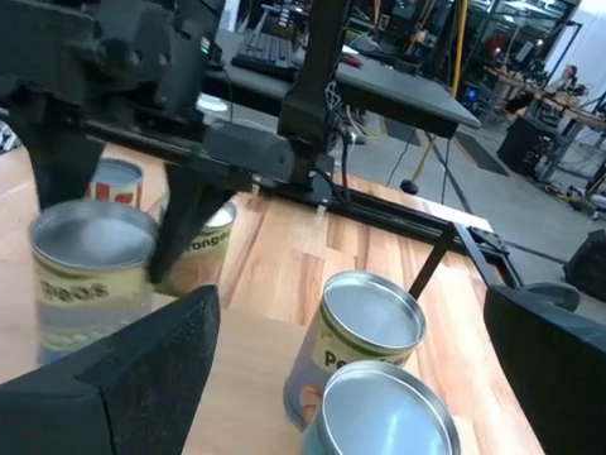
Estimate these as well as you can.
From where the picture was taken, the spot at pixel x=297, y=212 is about 0.6m away.
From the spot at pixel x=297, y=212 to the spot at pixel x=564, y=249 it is 2.8m.
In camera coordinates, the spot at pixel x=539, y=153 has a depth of 3.8m.
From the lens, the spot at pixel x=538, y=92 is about 3.9m away.
